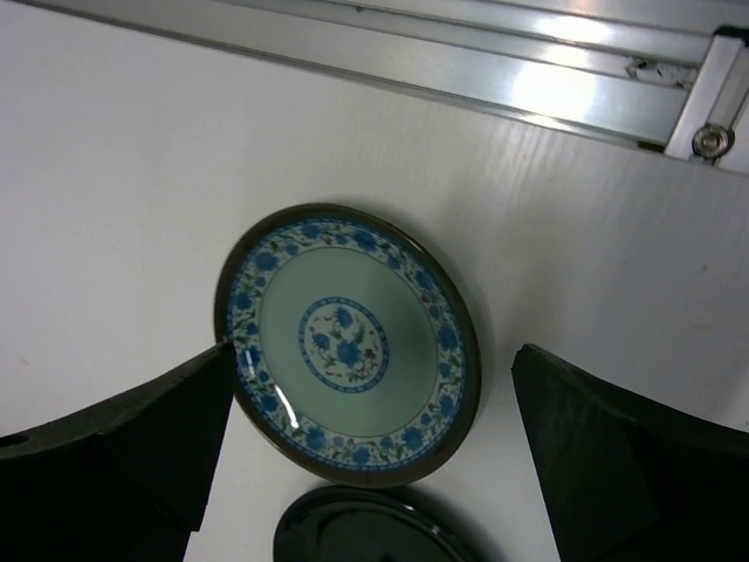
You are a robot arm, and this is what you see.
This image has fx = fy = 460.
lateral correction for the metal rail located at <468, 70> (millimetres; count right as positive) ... 39
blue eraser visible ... no
